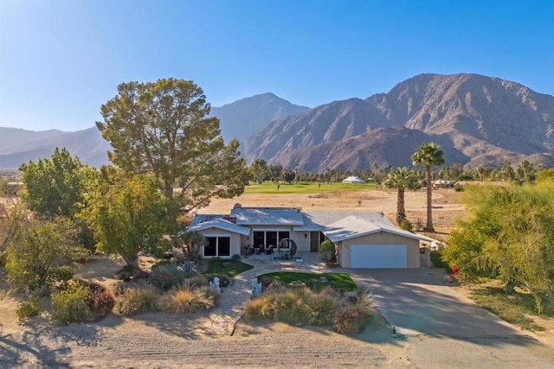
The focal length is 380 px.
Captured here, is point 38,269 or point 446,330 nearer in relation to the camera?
point 446,330

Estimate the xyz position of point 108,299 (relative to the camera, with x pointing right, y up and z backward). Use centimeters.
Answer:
(-668, -457, -1527)

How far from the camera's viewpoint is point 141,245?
737 inches

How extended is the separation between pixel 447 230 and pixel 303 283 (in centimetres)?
2536

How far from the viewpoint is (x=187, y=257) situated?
77.7 feet

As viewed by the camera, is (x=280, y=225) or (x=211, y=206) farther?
(x=211, y=206)

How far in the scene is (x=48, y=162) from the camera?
87.7ft

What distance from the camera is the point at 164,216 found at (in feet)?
65.6

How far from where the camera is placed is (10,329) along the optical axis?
13406 millimetres

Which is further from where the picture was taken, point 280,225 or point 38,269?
point 280,225

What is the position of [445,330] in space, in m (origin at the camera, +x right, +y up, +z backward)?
(5.90, -5.12, -13.47)

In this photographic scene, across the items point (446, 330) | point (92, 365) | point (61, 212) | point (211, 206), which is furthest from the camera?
point (211, 206)

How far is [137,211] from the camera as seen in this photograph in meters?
18.9

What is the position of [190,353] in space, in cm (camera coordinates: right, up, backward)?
(-262, -514, -1172)

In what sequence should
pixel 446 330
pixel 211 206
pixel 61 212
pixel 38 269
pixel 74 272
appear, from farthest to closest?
1. pixel 211 206
2. pixel 61 212
3. pixel 74 272
4. pixel 38 269
5. pixel 446 330

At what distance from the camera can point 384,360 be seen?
11.3 m

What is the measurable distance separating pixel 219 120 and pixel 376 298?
2057 cm

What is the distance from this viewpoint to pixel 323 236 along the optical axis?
91.1 ft

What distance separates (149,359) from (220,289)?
21.3 feet

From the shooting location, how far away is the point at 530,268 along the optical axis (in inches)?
583

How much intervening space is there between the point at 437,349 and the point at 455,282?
30.4ft

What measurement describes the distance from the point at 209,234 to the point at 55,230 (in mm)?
9295

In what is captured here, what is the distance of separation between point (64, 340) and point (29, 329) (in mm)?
1809
